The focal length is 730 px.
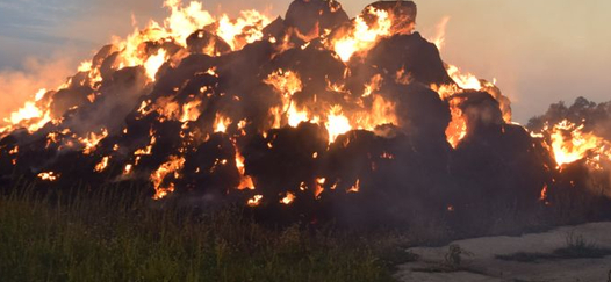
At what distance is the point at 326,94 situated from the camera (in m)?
16.6

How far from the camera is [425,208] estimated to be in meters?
15.7

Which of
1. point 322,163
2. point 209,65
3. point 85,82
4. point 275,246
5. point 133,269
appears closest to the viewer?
point 133,269

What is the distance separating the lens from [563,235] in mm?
15690

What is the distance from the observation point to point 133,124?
1746cm

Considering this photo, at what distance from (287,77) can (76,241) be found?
7.32m

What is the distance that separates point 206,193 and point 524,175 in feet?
25.1

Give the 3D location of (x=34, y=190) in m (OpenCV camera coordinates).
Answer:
(-6.60, 1.21, 17.53)

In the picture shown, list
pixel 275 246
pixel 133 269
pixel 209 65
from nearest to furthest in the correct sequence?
1. pixel 133 269
2. pixel 275 246
3. pixel 209 65

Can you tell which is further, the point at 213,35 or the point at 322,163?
the point at 213,35

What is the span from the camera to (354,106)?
16.8 metres

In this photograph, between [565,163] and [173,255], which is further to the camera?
[565,163]

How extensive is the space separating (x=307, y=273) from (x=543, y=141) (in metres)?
10.5

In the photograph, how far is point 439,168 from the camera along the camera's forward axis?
1643 centimetres

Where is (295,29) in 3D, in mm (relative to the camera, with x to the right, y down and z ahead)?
(-268, -2988, 19541)

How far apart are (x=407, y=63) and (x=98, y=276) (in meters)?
10.6

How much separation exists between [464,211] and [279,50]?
612 centimetres

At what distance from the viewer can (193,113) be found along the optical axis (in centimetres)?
1750

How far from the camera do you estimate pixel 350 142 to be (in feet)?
51.0

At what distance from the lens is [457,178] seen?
16834 millimetres

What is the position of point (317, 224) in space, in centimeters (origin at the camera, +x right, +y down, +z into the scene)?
(24, 166, 1453)

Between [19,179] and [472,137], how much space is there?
11.2m

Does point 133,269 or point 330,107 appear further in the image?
point 330,107
